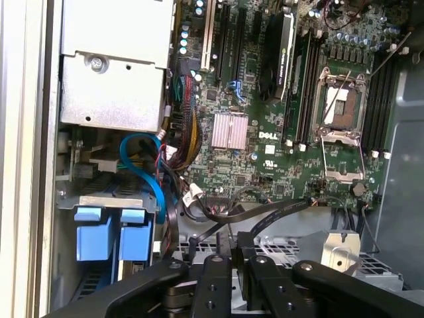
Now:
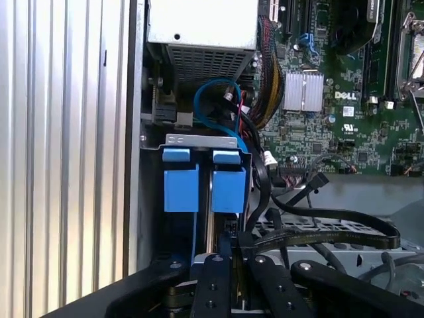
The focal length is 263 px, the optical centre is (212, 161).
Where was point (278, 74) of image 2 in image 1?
[196, 128]
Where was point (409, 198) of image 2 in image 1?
[318, 223]
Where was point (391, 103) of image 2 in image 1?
[304, 146]
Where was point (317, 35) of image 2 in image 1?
[246, 81]
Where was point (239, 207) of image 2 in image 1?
[143, 255]
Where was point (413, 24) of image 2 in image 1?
[327, 78]
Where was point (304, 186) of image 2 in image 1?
[227, 213]
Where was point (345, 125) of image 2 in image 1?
[266, 161]
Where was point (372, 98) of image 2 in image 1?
[288, 141]
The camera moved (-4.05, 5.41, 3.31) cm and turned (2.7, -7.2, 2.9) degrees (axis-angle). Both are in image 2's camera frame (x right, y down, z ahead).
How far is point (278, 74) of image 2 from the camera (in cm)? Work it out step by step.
Match in image 1: (196, 128)
Lens distortion: small
Without the rotation = (196, 128) rotated by (-2.7, 7.2, -2.9) degrees = (228, 141)
Parallax in y = 141 − 74 = 67 px
Pixels from centre = 141 − 161 = -20 px
Depth = (focal length × move down − pixels from centre × move ahead) / parallax = (263 × 5.41 − (-20) × 3.31) / 67 = (1422.83 − (-66.2)) / 67 = 1489.03 / 67 = 22.2 cm
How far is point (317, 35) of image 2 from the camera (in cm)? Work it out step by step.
Match in image 1: (246, 81)
Lens distortion: small
Without the rotation = (246, 81) rotated by (-2.7, 7.2, -2.9) degrees = (276, 90)
Parallax in y = 90 − 35 = 55 px
Pixels from centre = 90 − 161 = -71 px
Depth = (focal length × move down − pixels from centre × move ahead) / parallax = (263 × 5.41 − (-71) × 3.31) / 55 = (1422.83 − (-235.01)) / 55 = 1657.84 / 55 = 30.1 cm
